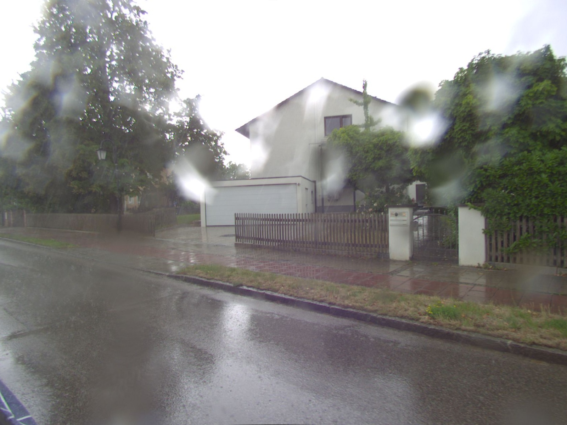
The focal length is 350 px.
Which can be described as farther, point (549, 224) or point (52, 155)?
point (52, 155)

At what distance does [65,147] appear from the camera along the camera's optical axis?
793 inches

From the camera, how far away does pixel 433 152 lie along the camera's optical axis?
333 inches

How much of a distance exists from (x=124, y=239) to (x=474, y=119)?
15072 mm

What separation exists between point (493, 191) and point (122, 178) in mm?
20356

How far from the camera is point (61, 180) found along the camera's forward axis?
2249cm

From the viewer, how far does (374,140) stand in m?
12.9

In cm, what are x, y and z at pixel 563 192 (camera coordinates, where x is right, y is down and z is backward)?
(523, -37, -673)

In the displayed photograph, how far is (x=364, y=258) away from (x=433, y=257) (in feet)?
5.30

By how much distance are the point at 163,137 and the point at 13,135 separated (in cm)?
1142

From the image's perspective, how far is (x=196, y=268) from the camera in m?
8.77

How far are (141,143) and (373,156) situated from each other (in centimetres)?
1573

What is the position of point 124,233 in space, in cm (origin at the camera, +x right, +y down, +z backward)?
(-786, 102, -1730)

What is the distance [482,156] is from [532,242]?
1.95m

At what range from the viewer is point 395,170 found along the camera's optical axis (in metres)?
12.4

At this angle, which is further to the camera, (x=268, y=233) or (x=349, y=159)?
(x=349, y=159)

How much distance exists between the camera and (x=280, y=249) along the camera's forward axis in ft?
35.8

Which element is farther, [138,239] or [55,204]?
[55,204]

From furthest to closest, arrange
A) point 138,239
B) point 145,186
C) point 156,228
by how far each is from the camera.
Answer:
point 145,186 > point 156,228 > point 138,239

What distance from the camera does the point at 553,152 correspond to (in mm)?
6917

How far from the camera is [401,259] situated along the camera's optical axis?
8.56 metres

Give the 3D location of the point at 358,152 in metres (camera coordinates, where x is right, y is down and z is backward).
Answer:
(2.69, -2.10, -12.83)

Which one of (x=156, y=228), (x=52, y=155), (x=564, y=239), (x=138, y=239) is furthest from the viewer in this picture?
(x=52, y=155)
